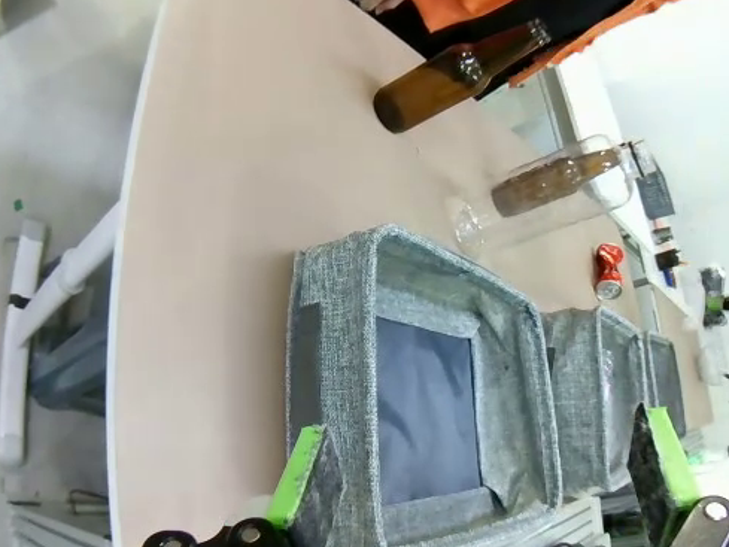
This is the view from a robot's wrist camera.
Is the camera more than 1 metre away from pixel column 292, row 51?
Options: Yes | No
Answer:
No
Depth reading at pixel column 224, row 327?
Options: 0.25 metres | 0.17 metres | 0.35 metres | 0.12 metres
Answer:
0.35 metres
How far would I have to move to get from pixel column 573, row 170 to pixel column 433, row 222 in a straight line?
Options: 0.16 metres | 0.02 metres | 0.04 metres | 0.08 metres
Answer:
0.16 metres
